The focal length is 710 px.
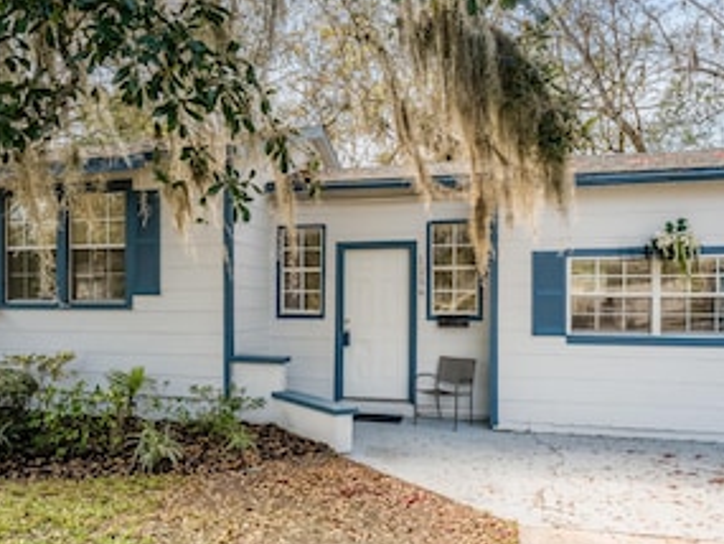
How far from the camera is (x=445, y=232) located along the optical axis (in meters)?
8.06

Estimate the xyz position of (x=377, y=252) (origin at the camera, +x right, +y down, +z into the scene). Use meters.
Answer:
(0.14, -0.21, 8.17)

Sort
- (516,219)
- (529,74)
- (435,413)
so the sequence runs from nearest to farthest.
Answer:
(529,74) → (516,219) → (435,413)

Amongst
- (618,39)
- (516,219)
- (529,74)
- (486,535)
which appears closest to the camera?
(486,535)

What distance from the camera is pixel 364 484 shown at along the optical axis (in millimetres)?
5336

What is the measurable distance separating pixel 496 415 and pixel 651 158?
3.07 meters

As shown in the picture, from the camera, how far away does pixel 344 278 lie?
8.21 m

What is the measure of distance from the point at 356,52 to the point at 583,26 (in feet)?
25.0

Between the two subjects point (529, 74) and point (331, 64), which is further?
point (331, 64)

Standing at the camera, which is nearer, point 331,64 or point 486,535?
point 486,535

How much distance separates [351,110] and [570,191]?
3.68m

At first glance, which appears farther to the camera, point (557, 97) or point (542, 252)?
point (542, 252)

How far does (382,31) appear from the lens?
19.3ft

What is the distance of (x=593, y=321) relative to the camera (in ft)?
24.4

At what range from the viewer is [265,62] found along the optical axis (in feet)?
13.4

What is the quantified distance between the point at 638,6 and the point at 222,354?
10212 millimetres

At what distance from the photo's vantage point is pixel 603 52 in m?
13.7

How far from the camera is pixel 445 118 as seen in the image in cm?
532

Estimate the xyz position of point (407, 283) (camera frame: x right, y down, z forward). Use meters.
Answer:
(0.48, 0.14, 8.10)

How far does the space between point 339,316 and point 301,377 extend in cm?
89

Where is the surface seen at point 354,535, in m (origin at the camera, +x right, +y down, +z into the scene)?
(-0.06, 1.59, 4.25)

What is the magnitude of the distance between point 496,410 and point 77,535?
467cm

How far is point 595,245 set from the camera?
292 inches
